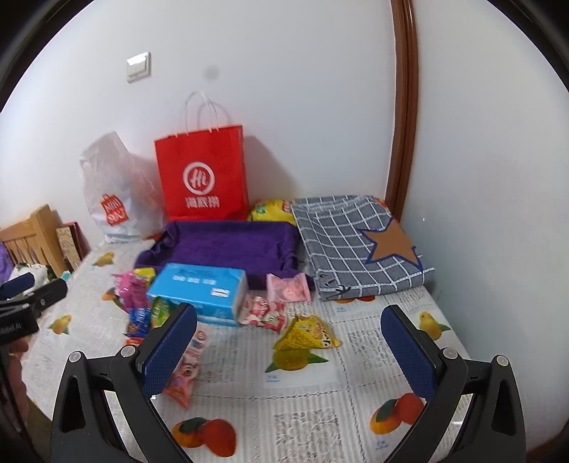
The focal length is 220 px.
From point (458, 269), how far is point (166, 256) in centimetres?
69.0

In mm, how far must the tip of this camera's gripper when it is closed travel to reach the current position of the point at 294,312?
234

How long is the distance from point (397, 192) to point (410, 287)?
1.232 feet

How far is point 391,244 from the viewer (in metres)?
0.46

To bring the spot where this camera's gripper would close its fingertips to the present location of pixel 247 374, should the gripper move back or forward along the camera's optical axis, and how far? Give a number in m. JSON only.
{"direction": "forward", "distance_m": 0.119}

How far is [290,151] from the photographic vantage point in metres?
0.59

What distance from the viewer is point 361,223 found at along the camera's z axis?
0.54 meters

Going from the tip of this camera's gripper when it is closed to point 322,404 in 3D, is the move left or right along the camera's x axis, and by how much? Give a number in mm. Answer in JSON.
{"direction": "right", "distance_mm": 41}

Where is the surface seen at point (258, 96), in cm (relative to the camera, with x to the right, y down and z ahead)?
(-8.1, -39.3, 49.2)

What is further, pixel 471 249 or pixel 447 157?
pixel 447 157

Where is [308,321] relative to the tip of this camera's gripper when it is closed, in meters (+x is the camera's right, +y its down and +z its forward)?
(0.025, 0.067, 0.146)

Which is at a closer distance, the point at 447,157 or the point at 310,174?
the point at 447,157

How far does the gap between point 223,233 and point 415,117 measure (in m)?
0.64

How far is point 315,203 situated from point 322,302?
0.999 feet

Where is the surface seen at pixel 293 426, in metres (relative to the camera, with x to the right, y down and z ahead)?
(0.007, 0.215, 0.190)

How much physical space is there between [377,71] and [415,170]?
0.33m

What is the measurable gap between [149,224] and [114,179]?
167 millimetres

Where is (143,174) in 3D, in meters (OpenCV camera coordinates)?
(-0.412, -0.194, 0.504)

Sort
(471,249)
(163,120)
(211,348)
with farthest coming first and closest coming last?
(163,120)
(471,249)
(211,348)

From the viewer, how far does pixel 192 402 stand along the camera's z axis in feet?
0.67

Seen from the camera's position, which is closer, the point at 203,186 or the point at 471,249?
the point at 471,249

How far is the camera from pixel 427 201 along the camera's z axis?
1.679 feet

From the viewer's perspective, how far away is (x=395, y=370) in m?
0.24

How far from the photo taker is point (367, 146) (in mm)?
592

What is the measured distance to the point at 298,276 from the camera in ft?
1.25

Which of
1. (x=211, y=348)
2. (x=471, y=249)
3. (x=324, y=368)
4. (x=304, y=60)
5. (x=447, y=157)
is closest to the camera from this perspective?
(x=324, y=368)

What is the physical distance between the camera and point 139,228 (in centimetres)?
51.0
